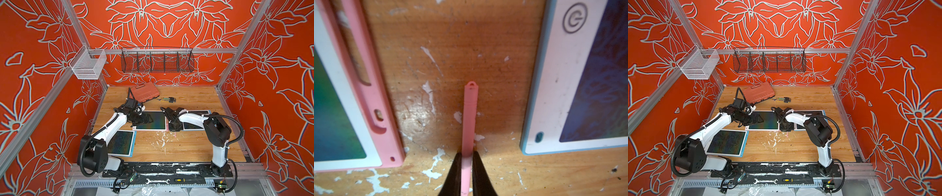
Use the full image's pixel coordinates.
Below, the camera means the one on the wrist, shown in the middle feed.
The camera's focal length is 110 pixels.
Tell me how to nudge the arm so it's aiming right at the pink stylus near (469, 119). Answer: 0.000 m to the right and 0.040 m up
